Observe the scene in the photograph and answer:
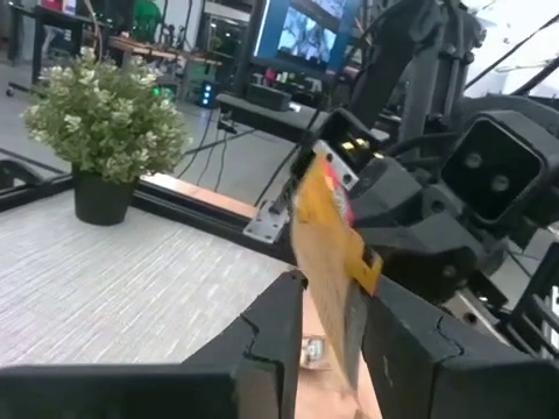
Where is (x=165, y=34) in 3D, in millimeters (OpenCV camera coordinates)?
(-1422, -2204, 4781)

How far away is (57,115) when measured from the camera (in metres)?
0.434

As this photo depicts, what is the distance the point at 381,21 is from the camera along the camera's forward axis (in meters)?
0.389

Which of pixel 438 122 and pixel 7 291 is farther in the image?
pixel 7 291

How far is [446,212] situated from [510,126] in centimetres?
5.6

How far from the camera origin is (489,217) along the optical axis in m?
0.193

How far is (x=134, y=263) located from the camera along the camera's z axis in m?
0.461

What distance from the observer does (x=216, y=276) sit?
485mm

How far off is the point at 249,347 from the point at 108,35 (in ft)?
16.148

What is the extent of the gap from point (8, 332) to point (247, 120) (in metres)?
0.860

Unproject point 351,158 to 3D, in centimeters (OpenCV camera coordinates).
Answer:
(4.5, -3.2, 23.5)

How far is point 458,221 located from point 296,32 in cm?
107.4

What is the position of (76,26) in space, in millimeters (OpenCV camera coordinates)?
(-2037, -1843, 3832)

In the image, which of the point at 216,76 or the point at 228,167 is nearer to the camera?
the point at 228,167

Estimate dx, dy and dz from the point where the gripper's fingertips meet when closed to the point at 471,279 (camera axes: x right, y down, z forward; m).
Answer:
(0.080, 0.014, 0.072)

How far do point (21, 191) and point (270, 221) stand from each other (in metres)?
0.358

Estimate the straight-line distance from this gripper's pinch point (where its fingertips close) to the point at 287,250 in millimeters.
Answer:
466

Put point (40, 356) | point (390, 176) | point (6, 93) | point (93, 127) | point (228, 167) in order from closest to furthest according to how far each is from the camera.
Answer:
point (390, 176), point (40, 356), point (93, 127), point (228, 167), point (6, 93)

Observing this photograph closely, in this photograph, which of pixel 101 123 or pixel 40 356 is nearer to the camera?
pixel 40 356

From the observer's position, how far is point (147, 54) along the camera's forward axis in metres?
4.577

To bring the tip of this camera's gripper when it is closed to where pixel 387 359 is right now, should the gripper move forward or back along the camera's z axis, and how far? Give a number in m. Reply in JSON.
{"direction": "back", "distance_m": 0.030}

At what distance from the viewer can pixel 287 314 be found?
75 millimetres

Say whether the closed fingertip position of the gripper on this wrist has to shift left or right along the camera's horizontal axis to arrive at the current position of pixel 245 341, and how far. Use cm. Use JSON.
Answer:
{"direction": "left", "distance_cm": 1.9}

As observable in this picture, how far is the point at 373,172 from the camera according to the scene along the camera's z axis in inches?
7.71

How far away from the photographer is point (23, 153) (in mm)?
2752

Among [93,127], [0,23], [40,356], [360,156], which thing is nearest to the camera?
[360,156]

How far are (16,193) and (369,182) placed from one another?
0.502 metres
